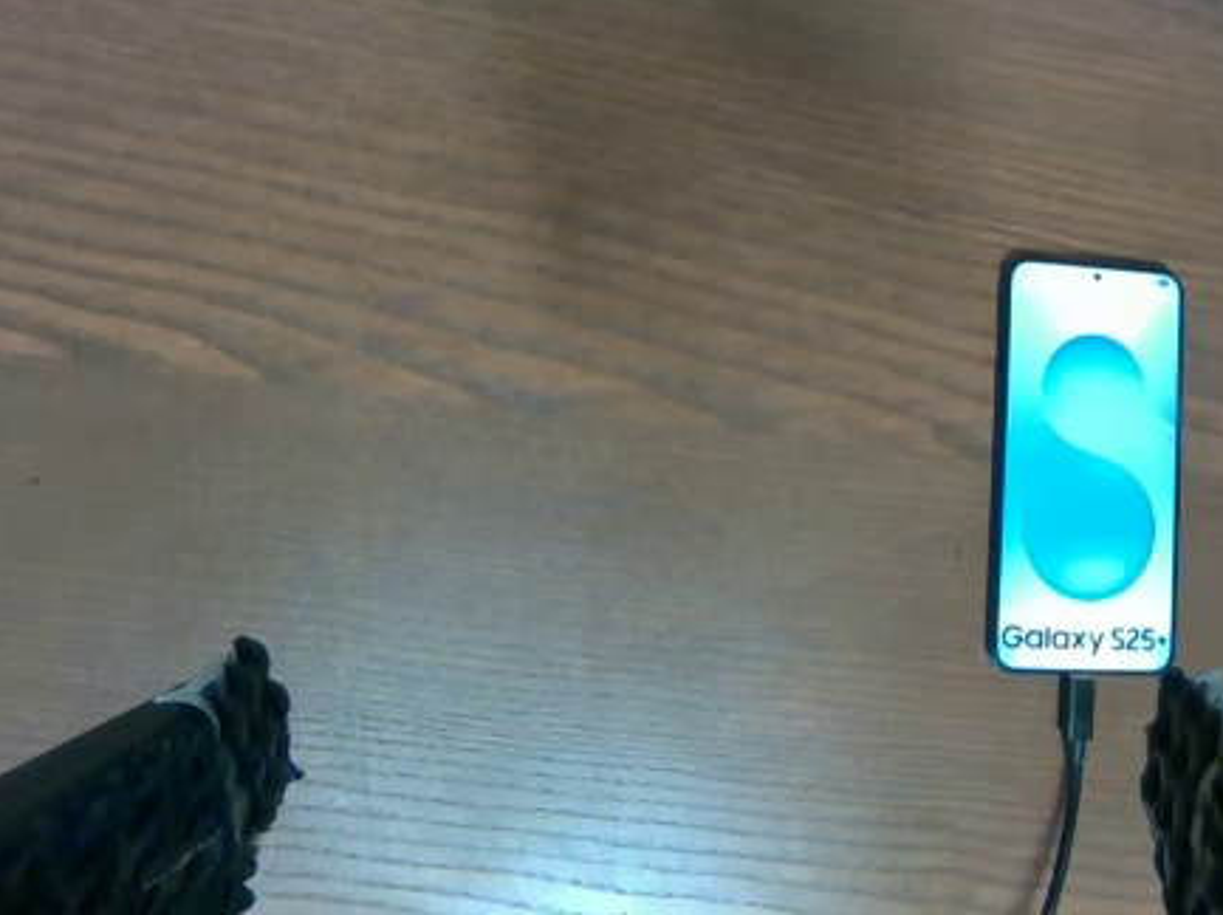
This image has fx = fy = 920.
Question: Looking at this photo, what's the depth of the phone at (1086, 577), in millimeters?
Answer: about 350 millimeters

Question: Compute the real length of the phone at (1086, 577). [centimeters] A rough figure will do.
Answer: about 16 centimeters

